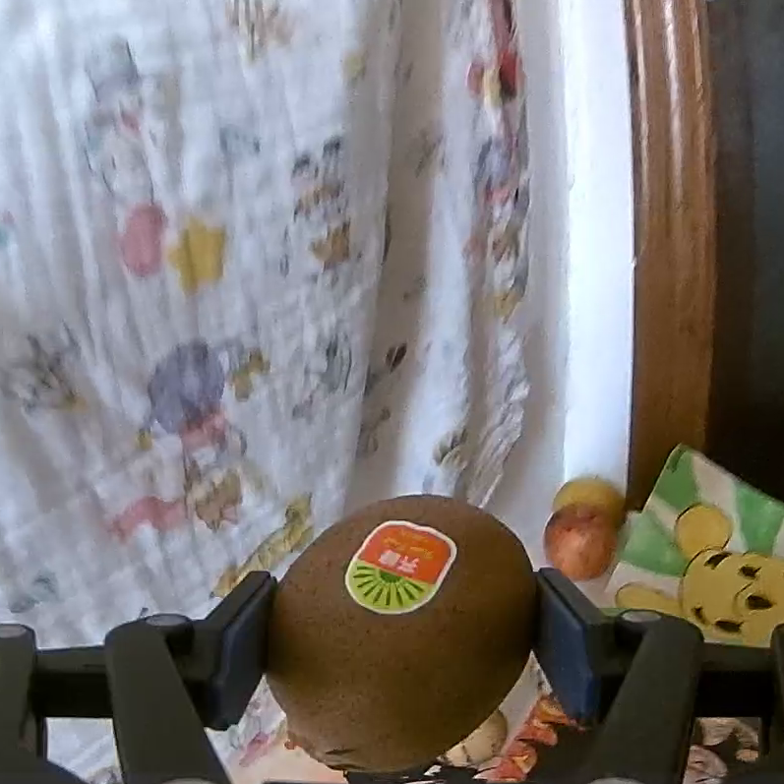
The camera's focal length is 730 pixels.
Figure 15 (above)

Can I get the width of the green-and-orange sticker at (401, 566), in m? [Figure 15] about 0.016 m
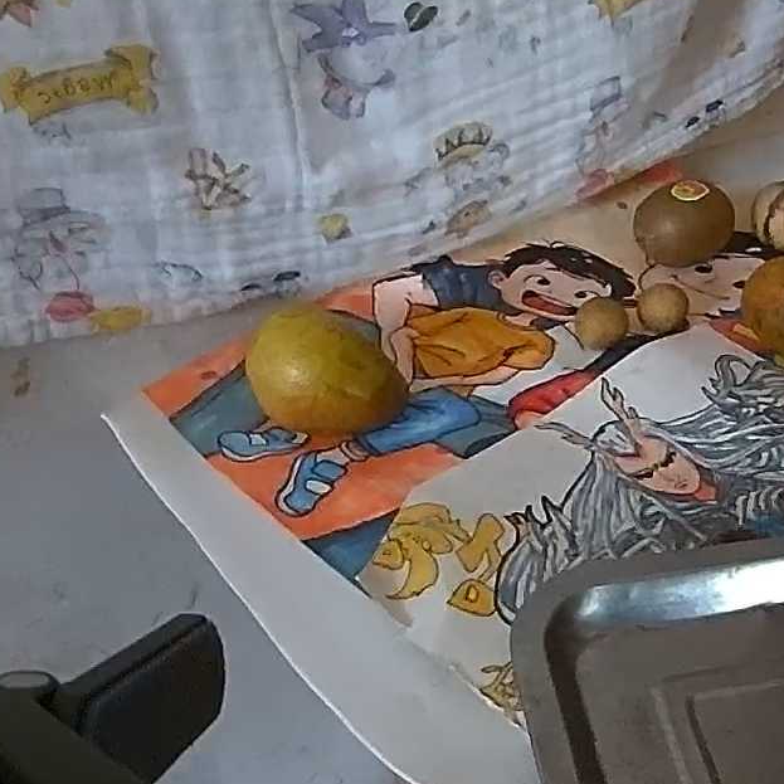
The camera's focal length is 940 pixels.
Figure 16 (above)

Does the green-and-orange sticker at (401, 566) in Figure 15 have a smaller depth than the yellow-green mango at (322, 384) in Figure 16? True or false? true
